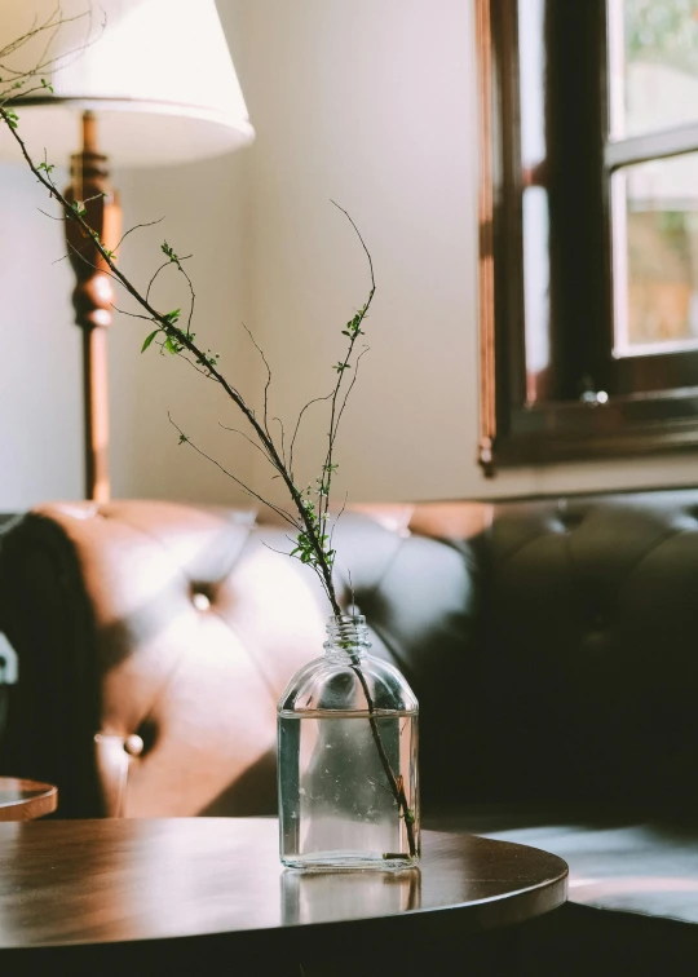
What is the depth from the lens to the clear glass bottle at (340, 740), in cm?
126.2
